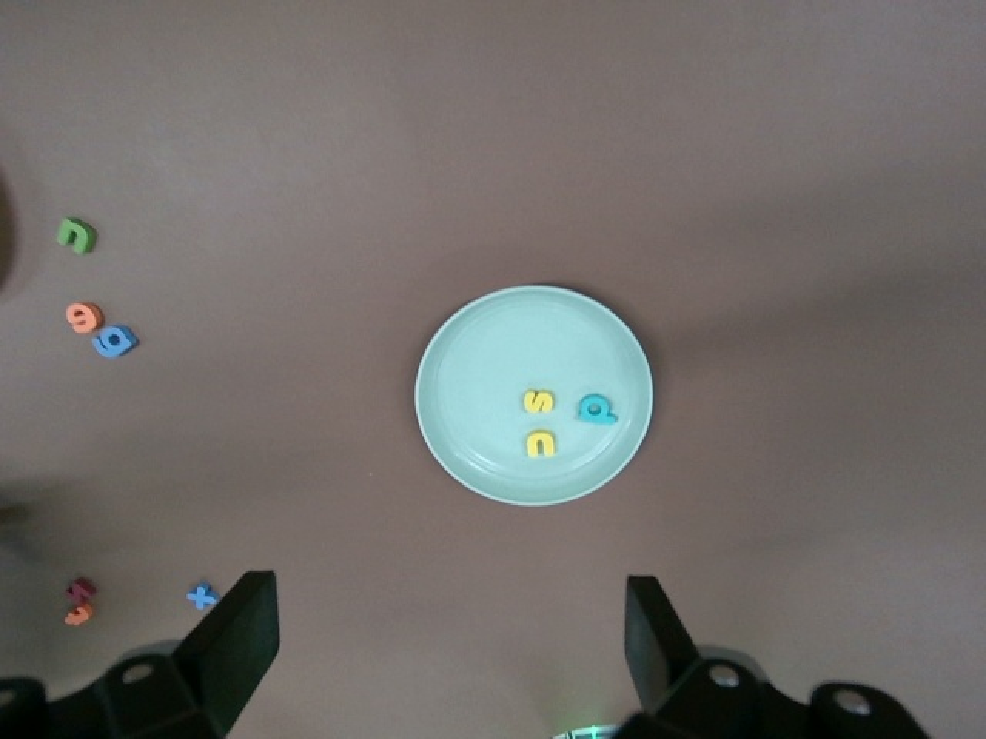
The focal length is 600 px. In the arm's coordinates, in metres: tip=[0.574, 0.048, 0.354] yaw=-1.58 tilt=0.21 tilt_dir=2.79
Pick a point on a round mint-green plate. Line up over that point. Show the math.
Round mint-green plate: at (518, 339)
Going straight down, the gripper lands at: (509, 314)
Offset right in the picture ≈ 0.007 m
Offset up in the picture ≈ -0.023 m
Picture right, in the arm's axes = (cos(yaw), sin(yaw)) = (cos(-1.58), sin(-1.58)) = (-0.009, -1.000)
Picture up, in the arm's axes = (-sin(yaw), cos(yaw)) = (1.000, -0.009)
Move = offset right · picture right + offset up · picture up = 0.007 · (-0.009, -1.000) + (-0.023) · (1.000, -0.009) = (-0.023, -0.007) m
Goal = tip + move = (0.574, 0.048) + (-0.023, -0.007) = (0.551, 0.041) m
Length of the move = √((-0.023)² + (-0.007)²) = 0.024 m
Lined up to begin with (within 0.02 m)? 0.024 ≥ 0.02, so no
